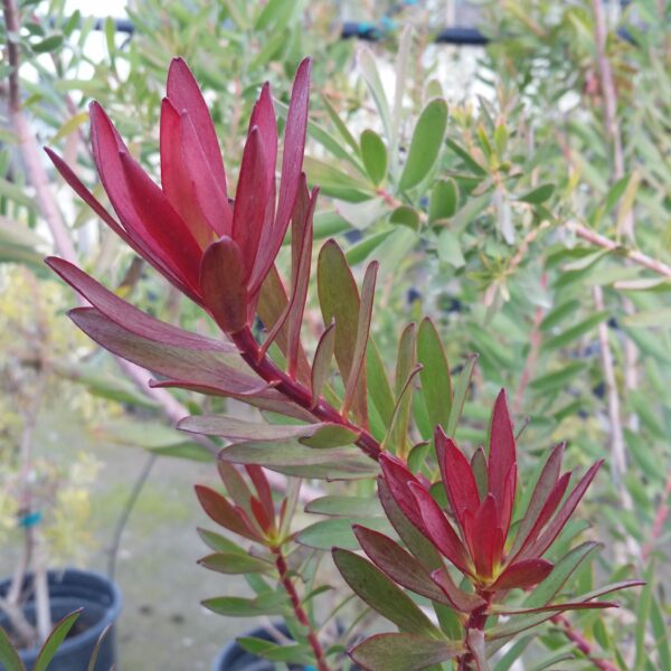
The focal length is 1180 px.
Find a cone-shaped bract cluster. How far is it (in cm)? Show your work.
Location: (199, 195)
Edge pixels: (172, 63), (242, 327)
Apparent span = sqrt((242 - 172)**2 + (327 - 63)**2) = 273 px
Physical span ~ 7.8 cm
Distance = focal length * physical span / apparent span = 1180 * 7.8 / 273 = 33.7 cm
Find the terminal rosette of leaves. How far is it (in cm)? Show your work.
Location: (468, 554)
Edge pixels: (353, 659), (602, 460)
Apparent span = sqrt((602 - 353)**2 + (659 - 460)**2) = 319 px
Physical span ~ 9.8 cm
Distance = focal length * physical span / apparent span = 1180 * 9.8 / 319 = 36.3 cm
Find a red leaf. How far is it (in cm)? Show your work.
Location: (289, 170)
Edge pixels: (253, 293), (309, 60)
Apparent span = sqrt((309 - 253)**2 + (293 - 60)**2) = 240 px
Physical span ~ 6.9 cm
Distance = focal length * physical span / apparent span = 1180 * 6.9 / 240 = 33.9 cm
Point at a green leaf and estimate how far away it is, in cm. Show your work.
Location: (341, 314)
Edge pixels: (328, 243), (364, 419)
Apparent span = sqrt((364 - 328)**2 + (419 - 243)**2) = 180 px
Physical span ~ 6.0 cm
Distance = focal length * physical span / apparent span = 1180 * 6.0 / 180 = 39.3 cm
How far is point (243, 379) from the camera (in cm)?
35.9
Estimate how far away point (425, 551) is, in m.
0.367
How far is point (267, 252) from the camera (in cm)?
33.4
